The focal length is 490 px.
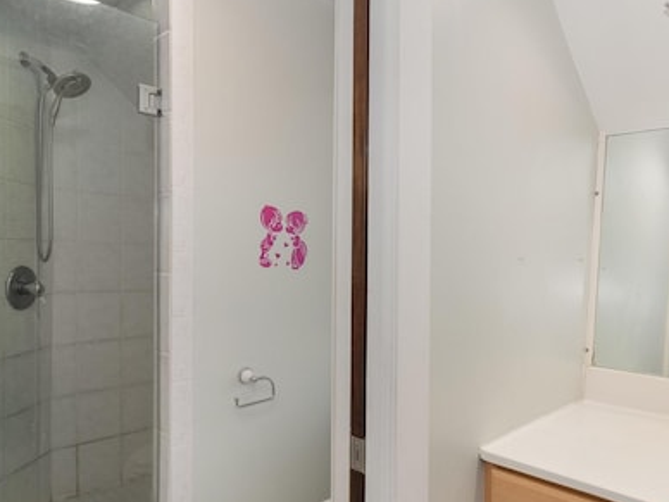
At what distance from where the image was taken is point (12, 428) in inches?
74.7

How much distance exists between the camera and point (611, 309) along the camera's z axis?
1.45 meters

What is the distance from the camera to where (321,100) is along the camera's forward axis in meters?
2.15

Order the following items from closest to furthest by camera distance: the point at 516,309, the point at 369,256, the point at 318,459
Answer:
the point at 369,256 → the point at 516,309 → the point at 318,459

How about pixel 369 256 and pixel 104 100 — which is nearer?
pixel 369 256

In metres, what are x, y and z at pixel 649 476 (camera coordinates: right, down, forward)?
(0.67, 0.49, 0.95)

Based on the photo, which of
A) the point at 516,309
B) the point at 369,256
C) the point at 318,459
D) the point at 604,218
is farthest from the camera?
the point at 318,459

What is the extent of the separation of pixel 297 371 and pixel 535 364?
1086 millimetres

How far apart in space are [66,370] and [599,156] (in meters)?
1.98

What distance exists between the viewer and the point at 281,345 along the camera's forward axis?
2.04m

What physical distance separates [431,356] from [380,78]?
57 cm

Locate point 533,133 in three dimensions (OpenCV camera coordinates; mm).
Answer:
(543, -319, 1252)

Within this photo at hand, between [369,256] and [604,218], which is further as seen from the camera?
[604,218]

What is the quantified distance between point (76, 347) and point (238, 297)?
567mm

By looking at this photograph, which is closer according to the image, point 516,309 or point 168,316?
point 516,309

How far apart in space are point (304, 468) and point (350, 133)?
162 cm

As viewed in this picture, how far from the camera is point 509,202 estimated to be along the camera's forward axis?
1.19 metres

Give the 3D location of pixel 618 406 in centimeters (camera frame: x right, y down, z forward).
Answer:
(89, 49, 140)

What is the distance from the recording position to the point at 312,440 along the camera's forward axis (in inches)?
84.7

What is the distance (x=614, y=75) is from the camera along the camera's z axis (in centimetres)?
135

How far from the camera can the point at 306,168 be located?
6.88 ft

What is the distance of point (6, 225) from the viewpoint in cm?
183

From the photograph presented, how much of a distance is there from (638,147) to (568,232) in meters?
0.38
